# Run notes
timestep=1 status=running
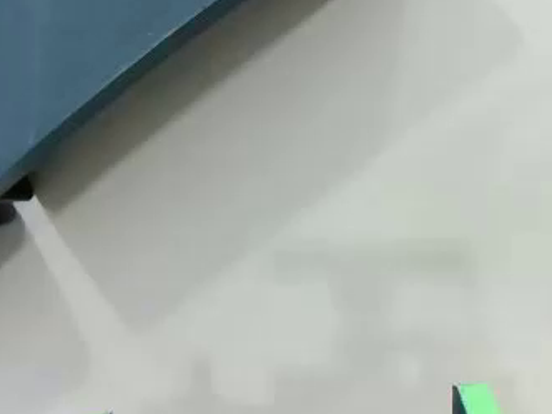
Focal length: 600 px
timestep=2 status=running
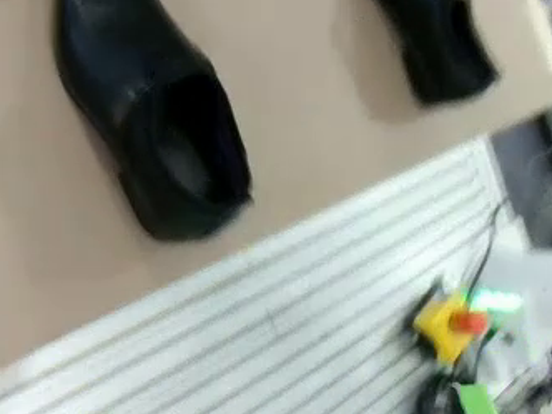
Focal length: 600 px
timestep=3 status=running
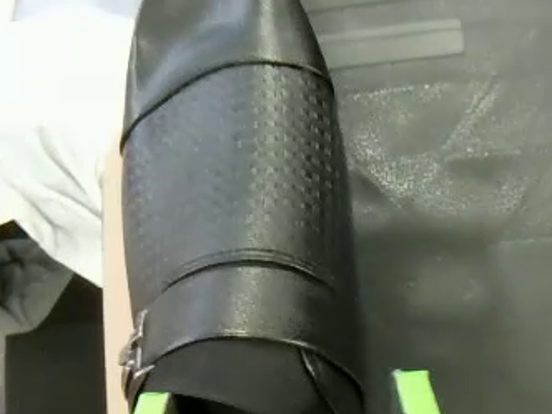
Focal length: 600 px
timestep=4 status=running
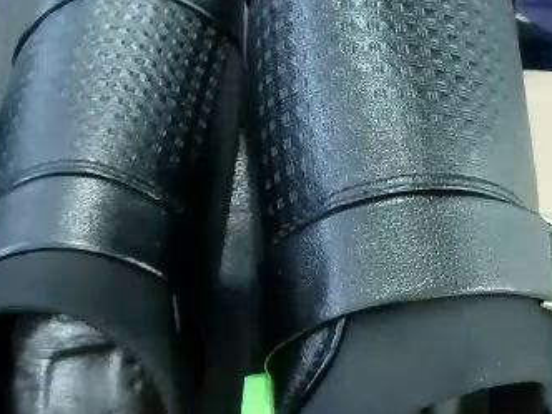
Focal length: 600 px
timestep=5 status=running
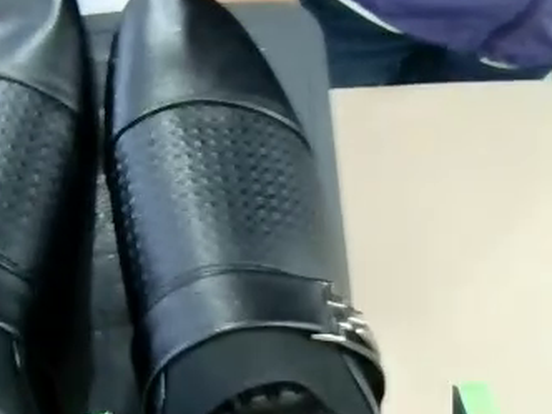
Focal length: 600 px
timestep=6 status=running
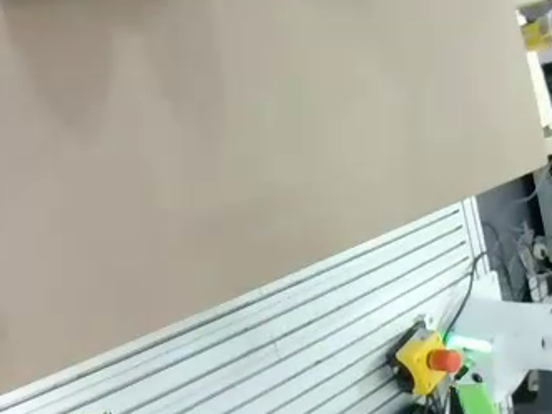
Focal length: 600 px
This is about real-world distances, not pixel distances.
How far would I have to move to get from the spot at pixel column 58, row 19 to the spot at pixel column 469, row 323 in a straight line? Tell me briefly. About 0.797 metres.
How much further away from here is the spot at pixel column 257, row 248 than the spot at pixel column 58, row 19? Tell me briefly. Around 0.118 metres deeper.
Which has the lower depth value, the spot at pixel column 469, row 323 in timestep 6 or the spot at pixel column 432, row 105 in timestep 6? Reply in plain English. The spot at pixel column 432, row 105 in timestep 6, I think.
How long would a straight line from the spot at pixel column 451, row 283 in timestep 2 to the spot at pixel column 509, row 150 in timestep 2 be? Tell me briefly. Around 1.697 metres.
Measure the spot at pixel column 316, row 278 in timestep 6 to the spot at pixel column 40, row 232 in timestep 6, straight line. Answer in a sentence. I'd say 0.451 metres.
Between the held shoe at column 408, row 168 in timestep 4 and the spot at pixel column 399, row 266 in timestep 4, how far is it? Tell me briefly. Straight line: 0.020 metres.
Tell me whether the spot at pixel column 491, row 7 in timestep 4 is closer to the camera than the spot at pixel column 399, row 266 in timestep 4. No
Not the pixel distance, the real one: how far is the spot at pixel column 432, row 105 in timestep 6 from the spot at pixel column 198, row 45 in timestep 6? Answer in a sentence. It's about 0.379 metres.
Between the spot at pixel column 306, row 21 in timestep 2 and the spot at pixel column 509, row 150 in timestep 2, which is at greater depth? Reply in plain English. Looks like the spot at pixel column 509, row 150 in timestep 2.
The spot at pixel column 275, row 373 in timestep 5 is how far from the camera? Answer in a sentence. That's 0.146 metres.
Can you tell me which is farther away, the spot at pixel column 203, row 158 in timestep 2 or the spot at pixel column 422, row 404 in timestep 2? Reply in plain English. Looks like the spot at pixel column 422, row 404 in timestep 2.
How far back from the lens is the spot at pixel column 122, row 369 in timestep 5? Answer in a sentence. The spot at pixel column 122, row 369 in timestep 5 sits about 0.249 metres away.
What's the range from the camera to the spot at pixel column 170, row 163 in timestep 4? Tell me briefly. Looks like 0.159 metres.
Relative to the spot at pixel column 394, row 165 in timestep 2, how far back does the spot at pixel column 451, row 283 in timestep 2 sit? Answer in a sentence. I'd say 0.232 metres.
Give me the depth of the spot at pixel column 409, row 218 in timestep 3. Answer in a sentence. The depth is 0.231 metres.
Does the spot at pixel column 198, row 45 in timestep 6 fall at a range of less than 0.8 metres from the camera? Yes
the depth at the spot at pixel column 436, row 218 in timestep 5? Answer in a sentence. The depth is 0.380 metres.
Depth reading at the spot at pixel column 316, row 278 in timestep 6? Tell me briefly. About 0.841 metres from the camera.
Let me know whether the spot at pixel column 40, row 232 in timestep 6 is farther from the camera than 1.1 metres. No
